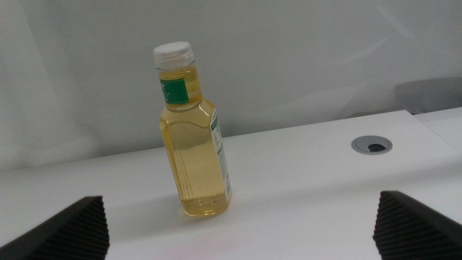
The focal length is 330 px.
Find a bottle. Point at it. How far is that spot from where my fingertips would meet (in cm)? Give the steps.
Where the fingertips would meet: pixel (246, 219), depth ≈ 11.9 cm
Bottle: pixel (190, 127), depth ≈ 33.3 cm
Forward = object depth - fingertip depth = 33.3 - 11.9 = 21.4 cm
Right of the fingertips ≈ -4.4 cm
Down from the fingertips ≈ -3.6 cm
Total distance = sqrt(forward^2 + right^2 + down^2) = sqrt(21.4^2 + (-4.4)^2 + (-3.6)^2) = 22.1 cm
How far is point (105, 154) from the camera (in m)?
0.605
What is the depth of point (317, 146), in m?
0.509
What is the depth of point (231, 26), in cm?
52.0
